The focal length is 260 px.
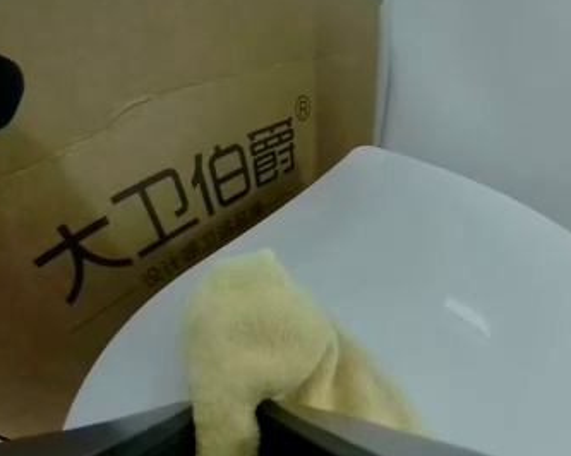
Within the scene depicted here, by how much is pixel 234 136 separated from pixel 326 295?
0.216 m

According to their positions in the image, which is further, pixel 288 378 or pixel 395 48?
pixel 395 48

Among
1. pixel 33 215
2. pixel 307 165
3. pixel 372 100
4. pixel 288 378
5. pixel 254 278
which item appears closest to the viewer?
pixel 288 378

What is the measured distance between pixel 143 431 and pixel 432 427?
137 millimetres

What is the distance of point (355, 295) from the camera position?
6.57 inches

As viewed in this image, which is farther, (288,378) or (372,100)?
(372,100)

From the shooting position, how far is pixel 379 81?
49.0 centimetres

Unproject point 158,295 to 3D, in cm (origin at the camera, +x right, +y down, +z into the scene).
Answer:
(-9.0, 4.8, 16.6)

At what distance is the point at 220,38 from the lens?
235mm

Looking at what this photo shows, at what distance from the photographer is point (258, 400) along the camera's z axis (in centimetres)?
8.0

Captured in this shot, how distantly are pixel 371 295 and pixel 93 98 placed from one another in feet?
0.849

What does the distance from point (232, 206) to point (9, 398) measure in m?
0.372

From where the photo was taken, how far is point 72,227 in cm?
18.7

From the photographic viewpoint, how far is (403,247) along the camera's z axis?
0.632 ft

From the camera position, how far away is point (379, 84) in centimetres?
49.4

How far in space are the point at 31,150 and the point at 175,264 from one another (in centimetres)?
19.7

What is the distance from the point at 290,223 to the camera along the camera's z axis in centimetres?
22.3

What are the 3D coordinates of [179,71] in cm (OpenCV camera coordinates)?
(-9.3, -15.2, 21.8)

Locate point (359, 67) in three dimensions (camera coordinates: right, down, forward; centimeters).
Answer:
(13.4, -27.9, 43.2)

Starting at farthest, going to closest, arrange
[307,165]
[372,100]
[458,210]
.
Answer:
[372,100]
[307,165]
[458,210]

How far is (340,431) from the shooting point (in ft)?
0.211

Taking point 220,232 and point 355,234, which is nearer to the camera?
point 355,234

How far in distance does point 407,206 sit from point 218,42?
23.8 cm
